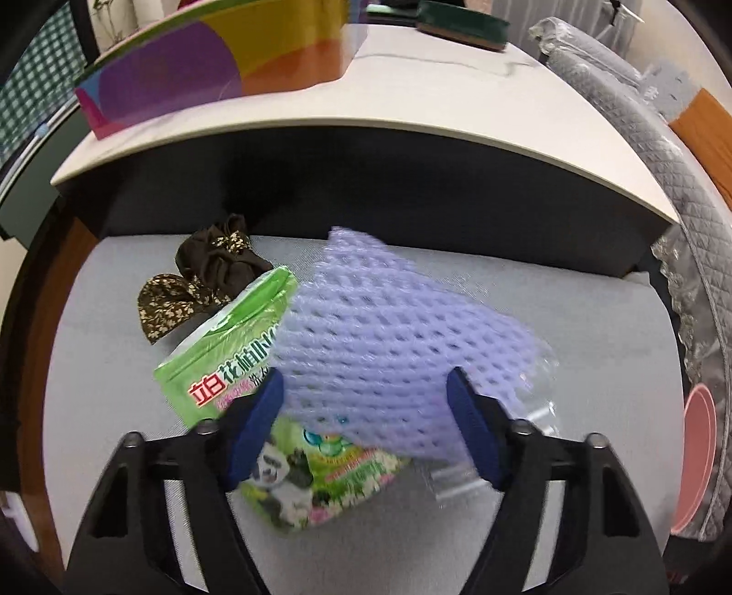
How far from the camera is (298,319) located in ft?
0.37

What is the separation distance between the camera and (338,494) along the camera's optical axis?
0.373 ft

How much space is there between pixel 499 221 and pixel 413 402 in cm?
12.4

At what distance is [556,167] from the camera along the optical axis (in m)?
0.12

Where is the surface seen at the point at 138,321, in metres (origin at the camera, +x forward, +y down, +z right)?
(0.166, 0.018, -0.177)

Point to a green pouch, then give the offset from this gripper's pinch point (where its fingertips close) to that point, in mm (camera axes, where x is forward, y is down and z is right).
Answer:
(237, 366), offset (-15, -4, -59)

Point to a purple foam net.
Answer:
[388,339]

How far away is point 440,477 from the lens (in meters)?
0.13

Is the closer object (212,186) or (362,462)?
(362,462)

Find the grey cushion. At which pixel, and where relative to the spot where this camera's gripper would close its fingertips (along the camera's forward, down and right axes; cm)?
[572,311], offset (5.0, -2.5, 16.3)

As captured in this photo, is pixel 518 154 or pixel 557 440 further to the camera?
pixel 518 154

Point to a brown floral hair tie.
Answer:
(205,278)

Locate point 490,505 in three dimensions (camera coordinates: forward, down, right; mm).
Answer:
(125, 126, 76)

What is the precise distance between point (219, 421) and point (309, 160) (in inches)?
5.18

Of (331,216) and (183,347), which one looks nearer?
(183,347)

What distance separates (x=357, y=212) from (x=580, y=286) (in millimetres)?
195

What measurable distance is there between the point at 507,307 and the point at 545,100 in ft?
0.63

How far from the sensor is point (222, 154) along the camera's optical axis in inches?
5.22

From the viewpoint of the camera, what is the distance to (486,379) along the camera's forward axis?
13.3cm

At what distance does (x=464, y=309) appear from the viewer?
0.14 metres

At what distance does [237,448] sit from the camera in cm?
6.4
